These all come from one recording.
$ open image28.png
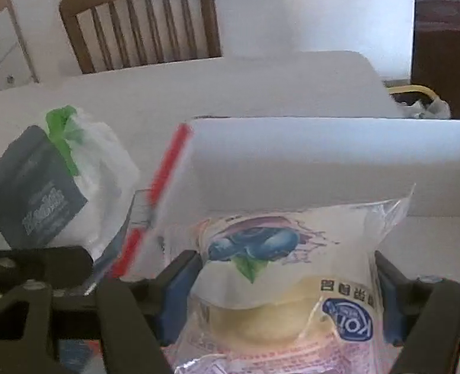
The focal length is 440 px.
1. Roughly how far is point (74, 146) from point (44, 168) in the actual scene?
1.6 cm
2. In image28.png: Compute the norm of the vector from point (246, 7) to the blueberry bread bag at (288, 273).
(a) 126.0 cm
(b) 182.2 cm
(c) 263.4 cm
a
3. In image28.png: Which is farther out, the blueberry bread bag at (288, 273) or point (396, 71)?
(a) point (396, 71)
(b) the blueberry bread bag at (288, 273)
a
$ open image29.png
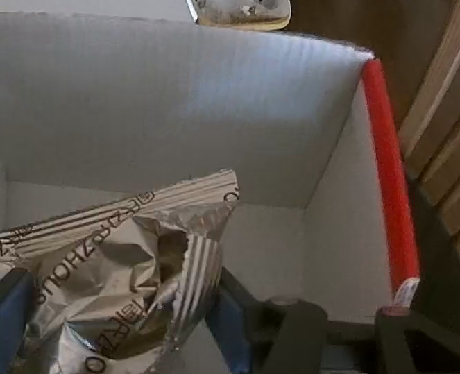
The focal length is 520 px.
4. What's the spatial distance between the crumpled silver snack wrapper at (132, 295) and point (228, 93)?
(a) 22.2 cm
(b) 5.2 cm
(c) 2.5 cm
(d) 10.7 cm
d
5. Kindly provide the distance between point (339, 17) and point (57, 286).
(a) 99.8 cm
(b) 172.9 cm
b
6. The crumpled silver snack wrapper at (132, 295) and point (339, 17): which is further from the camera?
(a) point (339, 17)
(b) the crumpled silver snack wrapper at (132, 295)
a
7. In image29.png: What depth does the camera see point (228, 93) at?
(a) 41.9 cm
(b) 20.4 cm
b
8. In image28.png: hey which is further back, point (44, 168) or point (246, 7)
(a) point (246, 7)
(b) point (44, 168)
a
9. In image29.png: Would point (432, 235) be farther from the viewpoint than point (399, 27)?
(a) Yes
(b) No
b
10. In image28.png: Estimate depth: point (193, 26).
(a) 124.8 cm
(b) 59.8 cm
a
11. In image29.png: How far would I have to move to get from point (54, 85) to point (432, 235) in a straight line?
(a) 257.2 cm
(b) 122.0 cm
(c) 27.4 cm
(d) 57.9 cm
d
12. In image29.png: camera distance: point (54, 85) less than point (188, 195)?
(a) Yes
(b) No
b
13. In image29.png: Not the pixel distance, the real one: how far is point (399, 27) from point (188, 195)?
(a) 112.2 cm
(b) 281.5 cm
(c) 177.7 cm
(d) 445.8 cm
c
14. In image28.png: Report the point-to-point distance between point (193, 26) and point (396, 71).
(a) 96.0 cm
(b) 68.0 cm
b
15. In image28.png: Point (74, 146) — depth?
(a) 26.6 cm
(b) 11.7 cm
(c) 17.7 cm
c
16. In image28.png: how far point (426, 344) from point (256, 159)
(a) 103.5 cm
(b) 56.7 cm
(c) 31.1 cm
c
